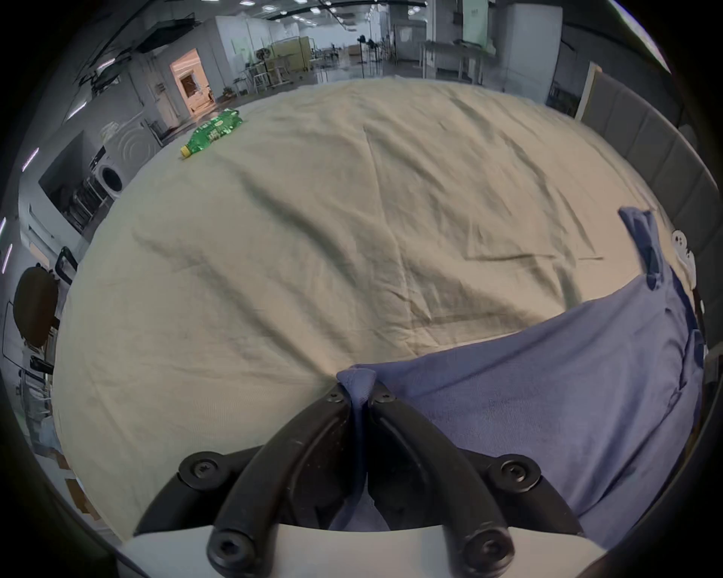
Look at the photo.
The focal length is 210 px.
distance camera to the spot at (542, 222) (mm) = 137
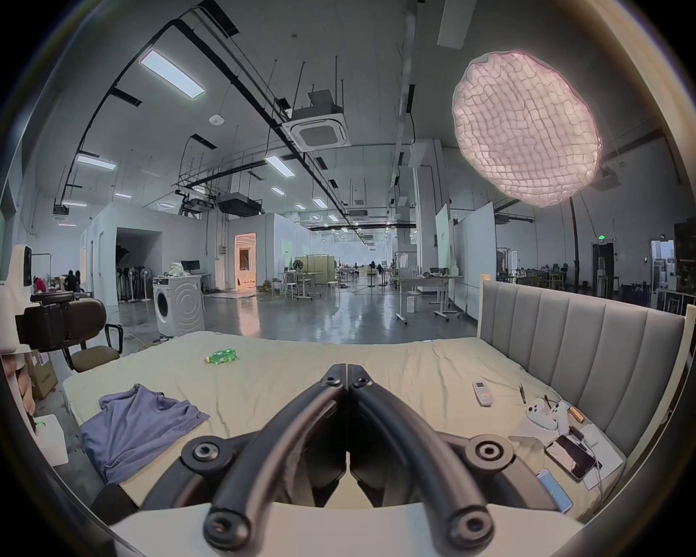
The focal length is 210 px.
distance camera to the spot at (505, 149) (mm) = 739
